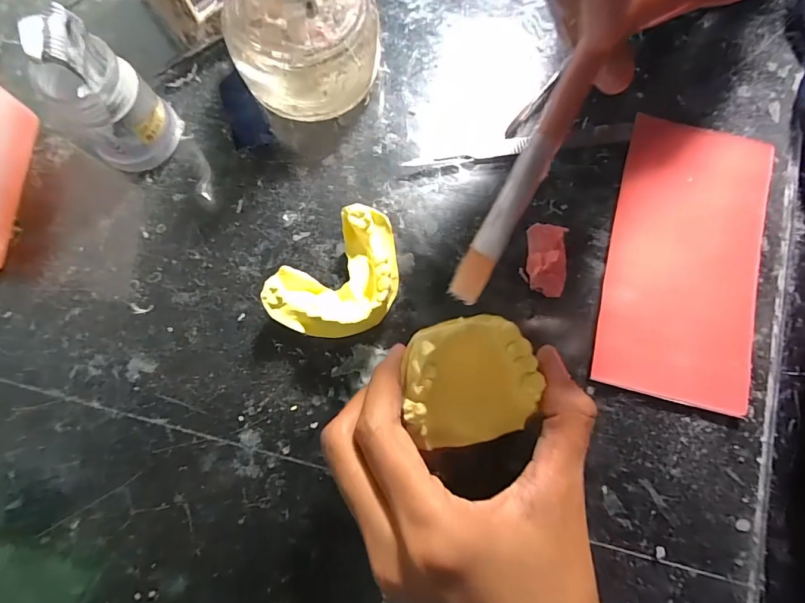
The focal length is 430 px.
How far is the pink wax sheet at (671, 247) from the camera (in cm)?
22.2
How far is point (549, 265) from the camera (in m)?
0.206
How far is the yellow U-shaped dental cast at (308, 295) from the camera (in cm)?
20.6
